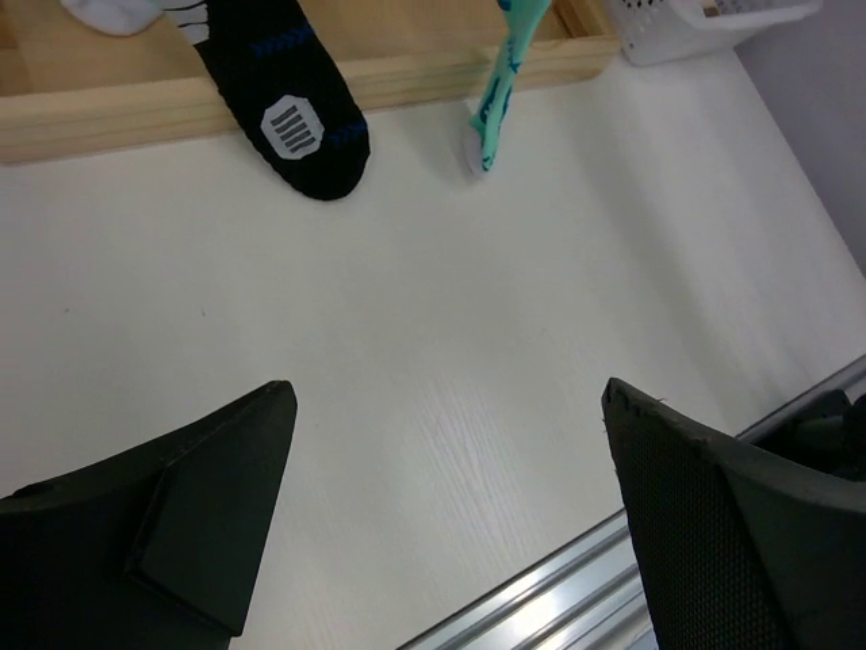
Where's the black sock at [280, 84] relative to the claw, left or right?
left
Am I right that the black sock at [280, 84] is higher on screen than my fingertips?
yes
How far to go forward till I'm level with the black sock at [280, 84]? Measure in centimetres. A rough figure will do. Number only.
30
